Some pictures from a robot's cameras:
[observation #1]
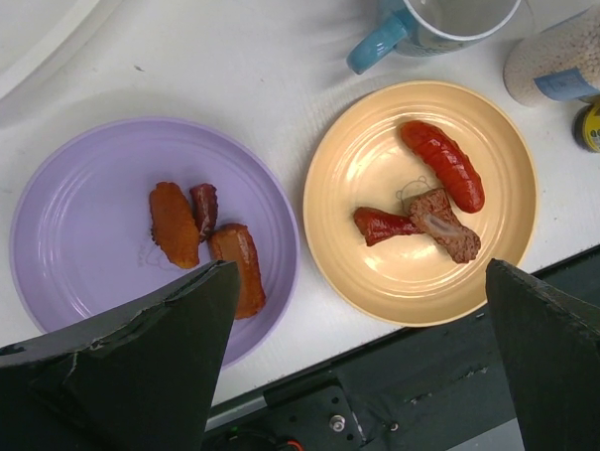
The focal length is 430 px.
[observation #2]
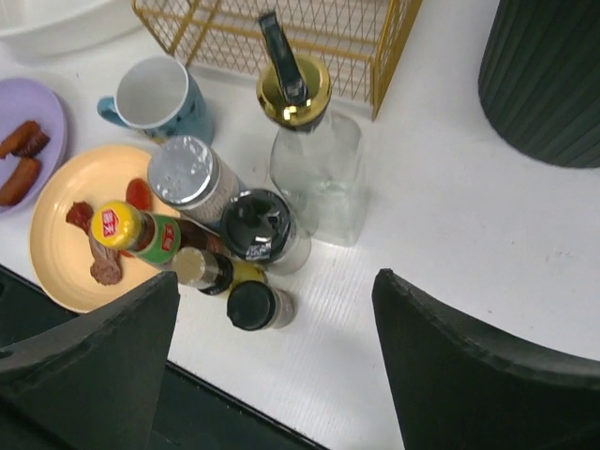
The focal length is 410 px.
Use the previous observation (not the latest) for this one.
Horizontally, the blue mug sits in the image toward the right.
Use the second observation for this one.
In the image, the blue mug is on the left.
